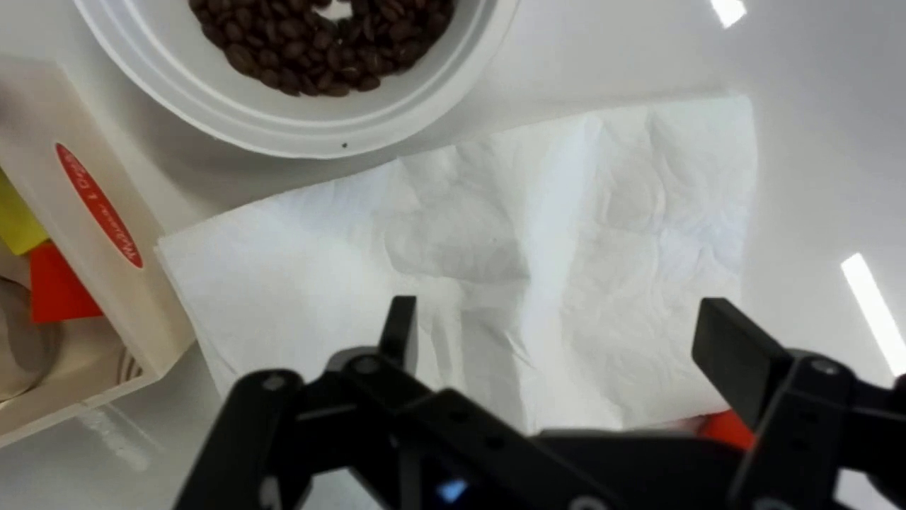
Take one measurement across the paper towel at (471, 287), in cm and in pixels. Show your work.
Real size: about 26.6 cm
Edges: (193, 321), (743, 254)
Size in pixels = sqrt((743 - 193)^2 + (321 - 254)^2) = 554 px
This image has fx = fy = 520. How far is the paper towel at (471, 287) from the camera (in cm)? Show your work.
Distance = focal length * real size / size in pixels = 520 * 26.6 / 554 = 25.0 cm
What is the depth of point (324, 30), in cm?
22.0
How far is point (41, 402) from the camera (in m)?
0.234
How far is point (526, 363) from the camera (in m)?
0.264
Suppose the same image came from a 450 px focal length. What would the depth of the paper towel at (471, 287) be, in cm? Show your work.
Distance = focal length * real size / size in pixels = 450 * 26.6 / 554 = 21.6 cm
